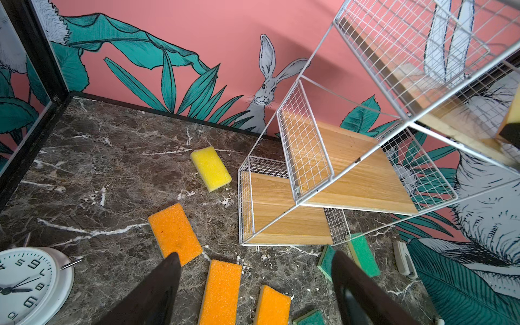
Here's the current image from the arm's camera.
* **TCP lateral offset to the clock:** Left by 0.314 m
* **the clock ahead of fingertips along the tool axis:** 0.104 m
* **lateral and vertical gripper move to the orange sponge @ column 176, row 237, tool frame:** Left by 0.165 m; down by 0.224 m
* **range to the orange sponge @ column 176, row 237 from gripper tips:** 0.347 m
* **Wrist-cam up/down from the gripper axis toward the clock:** Down
